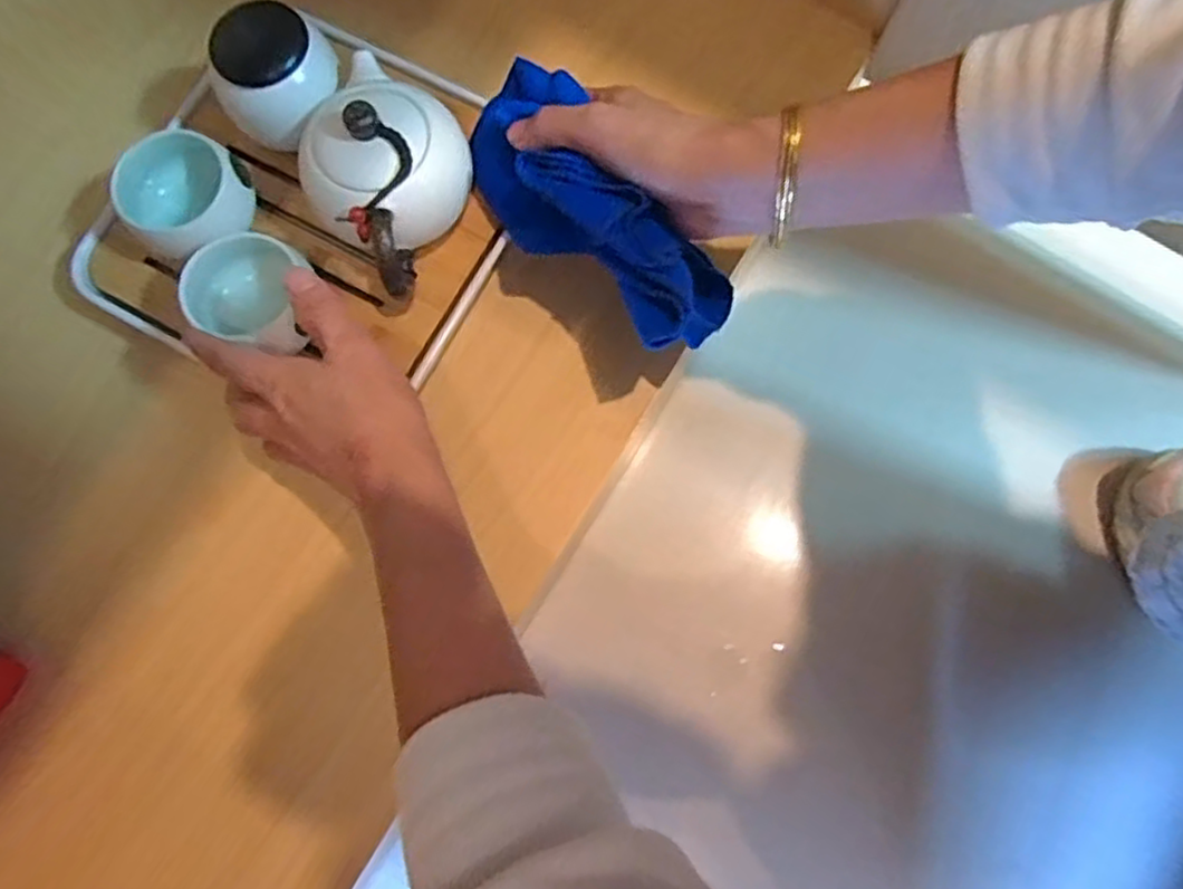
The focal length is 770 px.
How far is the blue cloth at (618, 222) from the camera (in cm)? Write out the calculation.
Opposite edges: (501, 87), (697, 348)
True span ≈ 15.8 cm
Span in pixels = √((697 − 501)² + (348 − 87)²) = 326 px
Distance = focal length × true span ÷ span in pixels = 770 × 15.8 ÷ 326 = 37.3 cm
